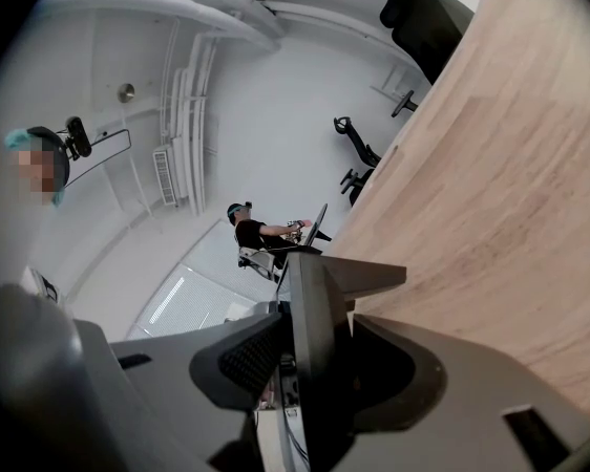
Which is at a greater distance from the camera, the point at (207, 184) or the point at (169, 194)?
The point at (207, 184).

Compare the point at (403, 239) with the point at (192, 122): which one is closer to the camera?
The point at (403, 239).

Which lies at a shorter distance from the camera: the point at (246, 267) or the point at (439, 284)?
The point at (439, 284).

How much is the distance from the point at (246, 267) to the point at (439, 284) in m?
Approx. 2.6 meters.

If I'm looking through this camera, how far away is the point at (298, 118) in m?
Approx. 1.7 meters.

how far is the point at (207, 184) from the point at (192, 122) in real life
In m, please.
Approx. 1.2 meters.

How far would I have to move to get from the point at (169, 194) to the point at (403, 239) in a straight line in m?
Approx. 2.9 meters.

